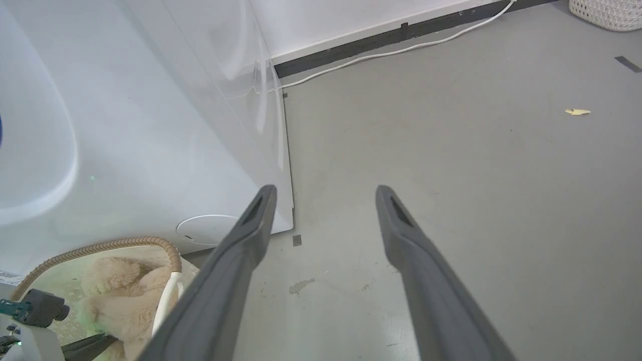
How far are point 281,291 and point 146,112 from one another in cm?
33.2

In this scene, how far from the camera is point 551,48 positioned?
1.910 feet

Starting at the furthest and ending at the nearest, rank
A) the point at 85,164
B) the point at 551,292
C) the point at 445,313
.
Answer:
1. the point at 551,292
2. the point at 85,164
3. the point at 445,313

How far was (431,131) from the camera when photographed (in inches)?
20.84

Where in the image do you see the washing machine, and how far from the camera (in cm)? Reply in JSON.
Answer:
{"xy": [125, 125], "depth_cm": 21.6}

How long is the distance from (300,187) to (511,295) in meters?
0.393

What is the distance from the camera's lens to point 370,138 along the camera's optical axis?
1.829ft

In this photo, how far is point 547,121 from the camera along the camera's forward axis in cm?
47.4

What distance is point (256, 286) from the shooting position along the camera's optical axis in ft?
1.400

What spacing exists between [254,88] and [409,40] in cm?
54.7

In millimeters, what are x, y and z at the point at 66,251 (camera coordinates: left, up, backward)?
(414, -120, -383)

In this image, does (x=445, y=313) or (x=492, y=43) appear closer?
(x=445, y=313)

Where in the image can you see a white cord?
[401, 51]

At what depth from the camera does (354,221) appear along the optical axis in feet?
1.493

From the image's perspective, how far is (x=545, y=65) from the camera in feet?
1.823

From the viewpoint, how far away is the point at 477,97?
550 millimetres

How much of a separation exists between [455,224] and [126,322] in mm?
507

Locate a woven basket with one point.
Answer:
(607, 10)

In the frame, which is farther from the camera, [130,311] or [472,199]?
[472,199]

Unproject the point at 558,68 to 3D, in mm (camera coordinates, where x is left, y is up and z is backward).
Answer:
(-556, 256, -542)
